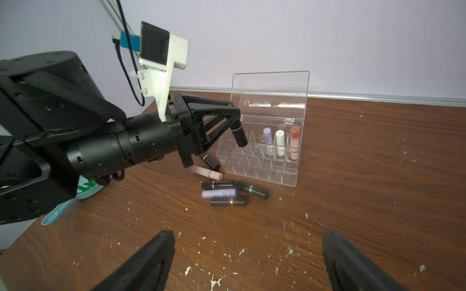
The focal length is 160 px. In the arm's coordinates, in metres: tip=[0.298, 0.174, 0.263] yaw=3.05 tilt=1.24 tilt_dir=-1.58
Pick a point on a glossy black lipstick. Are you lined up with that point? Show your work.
Glossy black lipstick: at (239, 135)
Spot straight below the gripper: (273, 288)
Offset right in the picture: about -0.024 m
Offset up in the picture: about 0.180 m
Picture right, in the arm's axes = (cos(yaw), sin(yaw)) = (cos(3.05), sin(3.05)) = (-0.996, 0.091)
Picture up, in the arm's axes = (-sin(yaw), cos(yaw)) = (-0.091, -0.996)
Move = offset right * picture right + offset up * picture up = -0.024 * (-0.996, 0.091) + 0.180 * (-0.091, -0.996) = (0.008, -0.181) m
New position = tip + move = (0.298, 0.174) + (0.008, -0.181) = (0.306, -0.007) m
Distance to move = sqrt(0.008^2 + (-0.181)^2) = 0.181 m
Lined up (within 0.02 m)? 0.181 >= 0.02, so no
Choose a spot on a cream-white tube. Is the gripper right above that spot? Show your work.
Cream-white tube: at (280, 142)
Spot straight below the gripper: (273, 288)
Offset right in the picture: about 0.051 m
Offset up in the picture: about 0.233 m
Picture right, in the arm's axes = (cos(yaw), sin(yaw)) = (cos(3.05), sin(3.05)) = (-0.996, 0.091)
Picture up, in the arm's axes = (-sin(yaw), cos(yaw)) = (-0.091, -0.996)
Move = offset right * picture right + offset up * picture up = 0.051 * (-0.996, 0.091) + 0.233 * (-0.091, -0.996) = (-0.072, -0.227) m
New position = tip + move = (0.298, 0.174) + (-0.072, -0.227) = (0.226, -0.053) m
Distance to move = sqrt((-0.072)^2 + (-0.227)^2) = 0.238 m
Lined up (within 0.02 m)? 0.238 >= 0.02, so no
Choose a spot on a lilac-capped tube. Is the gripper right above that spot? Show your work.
Lilac-capped tube: at (267, 135)
Spot straight below the gripper: (273, 288)
Offset right in the picture: about 0.025 m (as if seen from straight overhead; perspective puts the point's pixel left of the landing spot)
Offset up in the picture: about 0.245 m
Picture right, in the arm's axes = (cos(yaw), sin(yaw)) = (cos(3.05), sin(3.05)) = (-0.996, 0.091)
Picture up, in the arm's axes = (-sin(yaw), cos(yaw)) = (-0.091, -0.996)
Move = offset right * picture right + offset up * picture up = 0.025 * (-0.996, 0.091) + 0.245 * (-0.091, -0.996) = (-0.047, -0.242) m
New position = tip + move = (0.298, 0.174) + (-0.047, -0.242) = (0.251, -0.068) m
Distance to move = sqrt((-0.047)^2 + (-0.242)^2) = 0.247 m
Lined up (within 0.02 m)? 0.247 >= 0.02, so no
